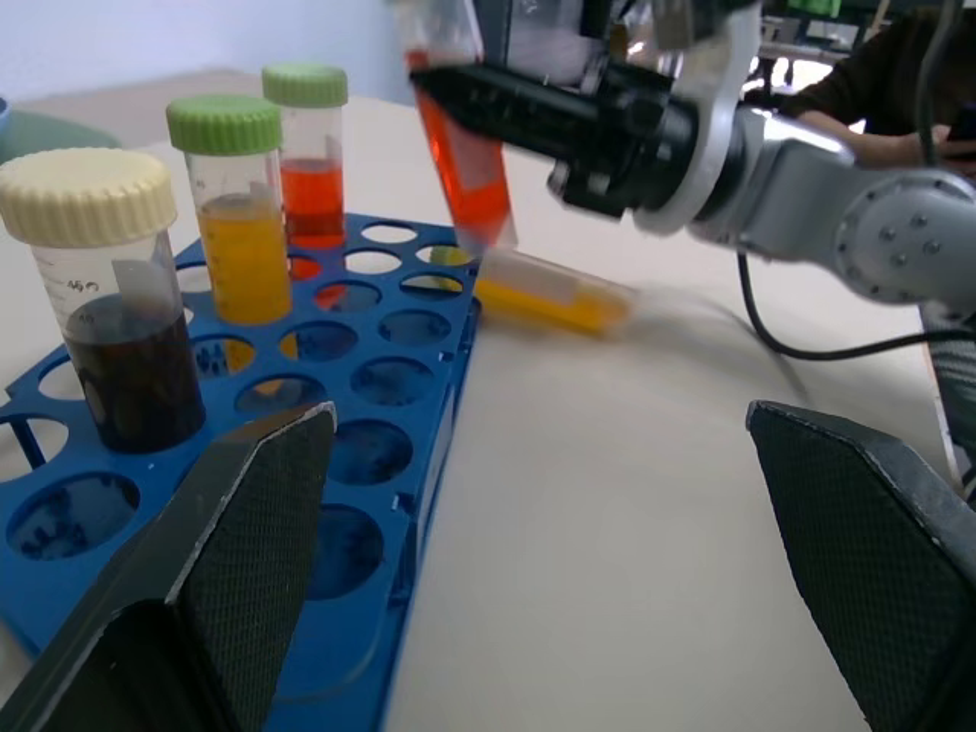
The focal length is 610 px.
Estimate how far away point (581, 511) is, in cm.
22.7
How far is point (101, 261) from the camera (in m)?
0.14
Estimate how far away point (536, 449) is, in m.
0.25
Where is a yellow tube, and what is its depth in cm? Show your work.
Location: (551, 295)
Opposite edges: (549, 323), (560, 268)
Span in the image = √((560 - 549)² + (323 - 268)²) = 56 px
Actual span ≈ 3.1 cm
Distance = focal length × actual span / span in the image = 610 × 3.1 / 56 = 33.8 cm
